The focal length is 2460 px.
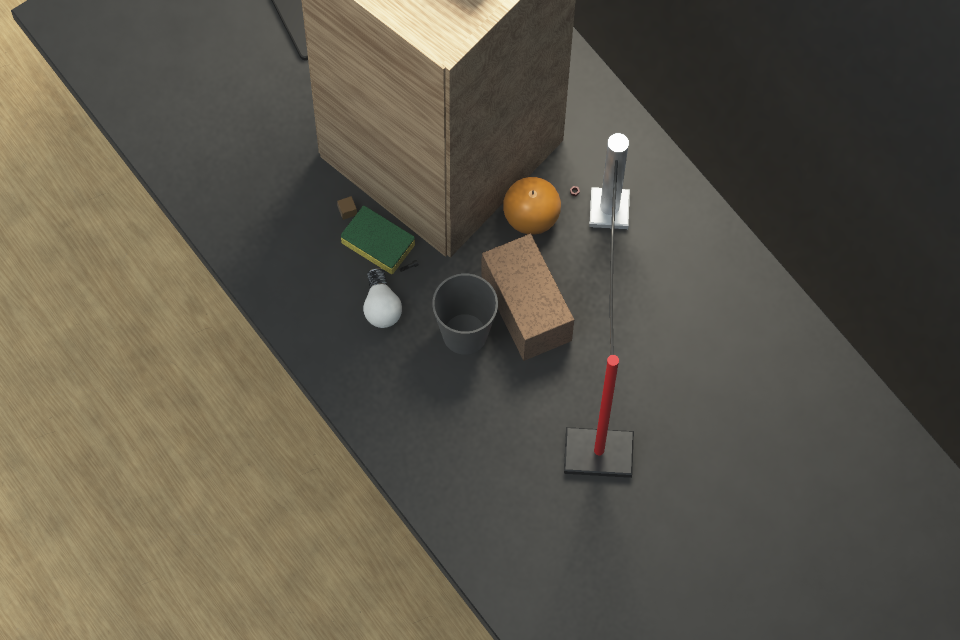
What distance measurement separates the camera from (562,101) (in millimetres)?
3526

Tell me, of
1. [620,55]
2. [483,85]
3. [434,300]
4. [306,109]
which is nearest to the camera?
[483,85]

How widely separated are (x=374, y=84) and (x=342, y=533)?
3.575ft

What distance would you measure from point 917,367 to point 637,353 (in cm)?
63.7

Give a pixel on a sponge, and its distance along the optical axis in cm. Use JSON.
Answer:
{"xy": [377, 239], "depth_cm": 355.9}

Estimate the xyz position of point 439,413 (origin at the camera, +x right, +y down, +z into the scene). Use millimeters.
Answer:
(-57, 132, 3483)

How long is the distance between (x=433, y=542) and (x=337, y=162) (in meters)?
0.592

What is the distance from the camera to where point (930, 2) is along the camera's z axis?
3207 mm

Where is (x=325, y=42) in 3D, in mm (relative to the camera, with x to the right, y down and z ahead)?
(-206, -370, 3280)

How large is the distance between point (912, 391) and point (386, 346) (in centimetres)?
98.0

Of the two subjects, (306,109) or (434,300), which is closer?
(434,300)

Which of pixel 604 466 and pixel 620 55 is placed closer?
pixel 604 466

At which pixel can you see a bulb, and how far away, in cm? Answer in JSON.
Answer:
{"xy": [381, 301], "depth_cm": 349.0}

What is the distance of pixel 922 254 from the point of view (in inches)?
144.86

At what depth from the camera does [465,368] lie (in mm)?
3511

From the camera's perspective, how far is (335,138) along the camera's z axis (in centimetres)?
353.4

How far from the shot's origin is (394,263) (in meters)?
3.544

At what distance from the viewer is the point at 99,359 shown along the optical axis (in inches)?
166.97

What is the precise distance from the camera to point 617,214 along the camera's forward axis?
11.783 ft
